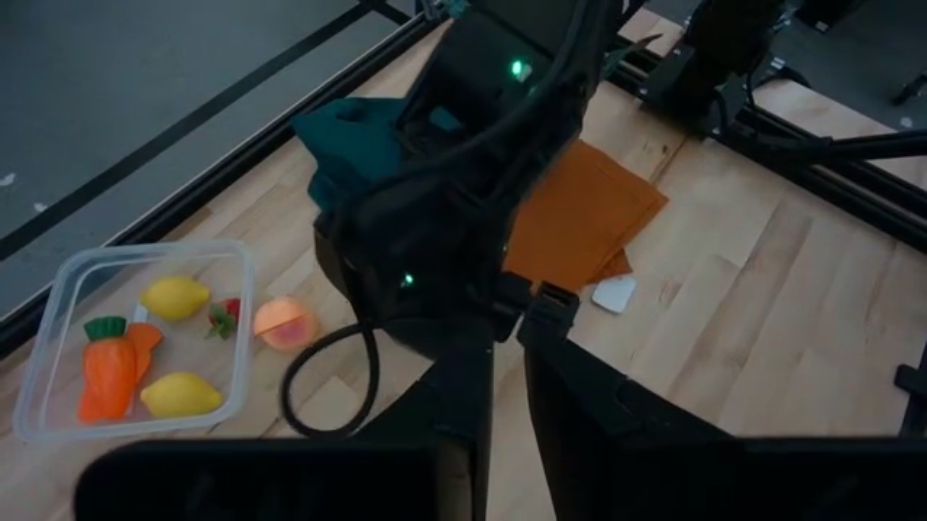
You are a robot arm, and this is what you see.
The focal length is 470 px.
From the viewpoint of the camera, is the orange carrot to the right or left of the pink-orange peach?
(a) left
(b) right
Answer: a
Which side of the frame must the tiny red berry be shifted toward so it is in line with the gripper?
(a) right
(b) left
Answer: a
In this image, which way should the gripper move vertically to get farther from the orange carrot? Choose up or down.
(a) down
(b) up
Answer: b
